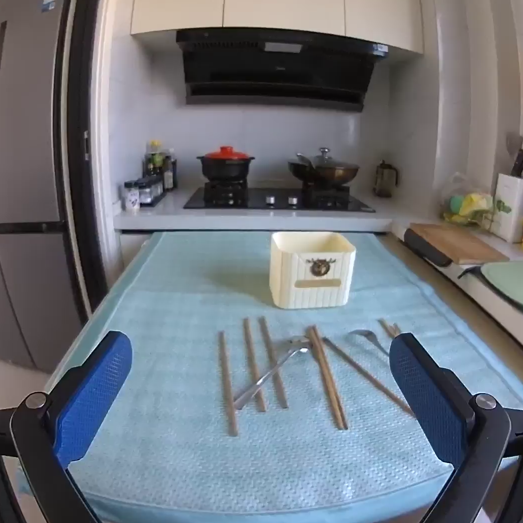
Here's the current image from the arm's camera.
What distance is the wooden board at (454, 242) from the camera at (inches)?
31.4 in
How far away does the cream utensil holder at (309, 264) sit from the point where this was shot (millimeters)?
583 mm
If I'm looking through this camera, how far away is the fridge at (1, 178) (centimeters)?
87.7 cm
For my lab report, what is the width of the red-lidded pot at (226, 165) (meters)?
0.200 m
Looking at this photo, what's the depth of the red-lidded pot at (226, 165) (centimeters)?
121.6 cm
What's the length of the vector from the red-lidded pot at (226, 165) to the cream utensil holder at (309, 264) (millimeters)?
765 mm
